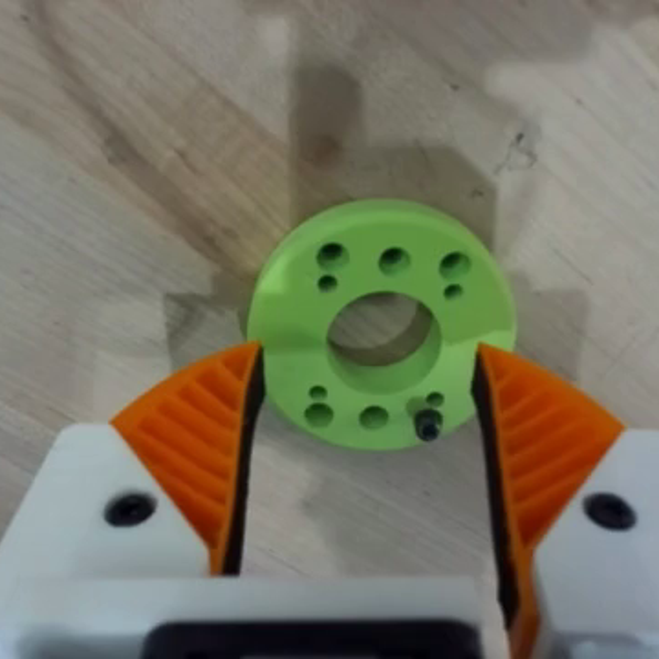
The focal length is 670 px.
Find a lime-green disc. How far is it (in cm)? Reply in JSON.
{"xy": [381, 246], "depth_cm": 20.4}
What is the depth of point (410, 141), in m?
0.209
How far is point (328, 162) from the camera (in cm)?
20.8
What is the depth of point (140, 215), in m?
0.210
